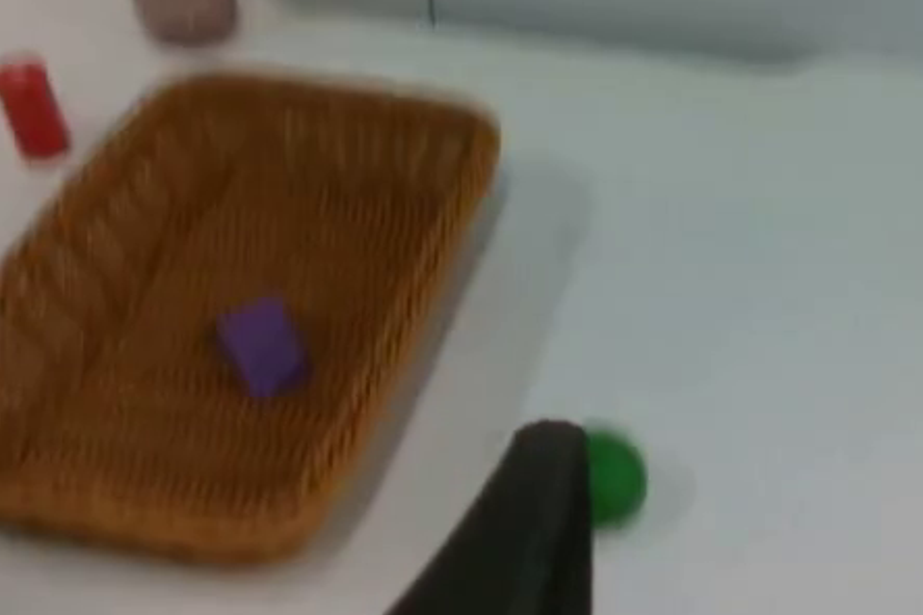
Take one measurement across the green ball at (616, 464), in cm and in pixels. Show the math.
True size: about 4.0 cm
Endpoints: (613, 428), (623, 526)
Size in the image = sqrt((623 - 613)^2 + (526 - 428)^2) = 99 px
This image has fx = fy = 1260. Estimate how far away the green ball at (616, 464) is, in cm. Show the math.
Distance = focal length * true size / size in the image = 1260 * 4.0 / 99 = 50.9 cm
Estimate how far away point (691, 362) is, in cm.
62.3
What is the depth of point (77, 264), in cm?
60.9
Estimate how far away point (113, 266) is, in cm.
62.7
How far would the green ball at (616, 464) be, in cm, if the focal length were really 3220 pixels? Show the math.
Distance = focal length * true size / size in the image = 3220 * 4.0 / 99 = 130.1 cm
